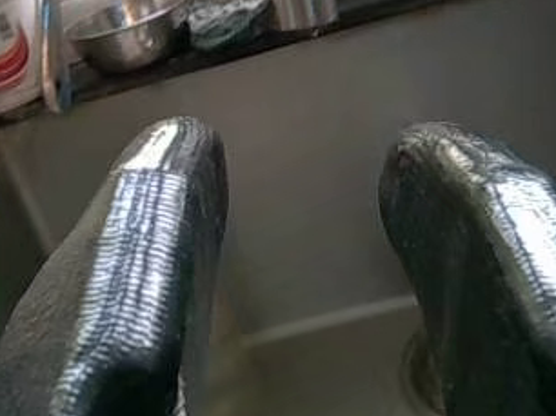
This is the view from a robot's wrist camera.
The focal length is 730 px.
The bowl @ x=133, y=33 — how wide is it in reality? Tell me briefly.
Probably around 2.9 in.
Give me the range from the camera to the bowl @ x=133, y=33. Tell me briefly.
Approximately 18.5 in.
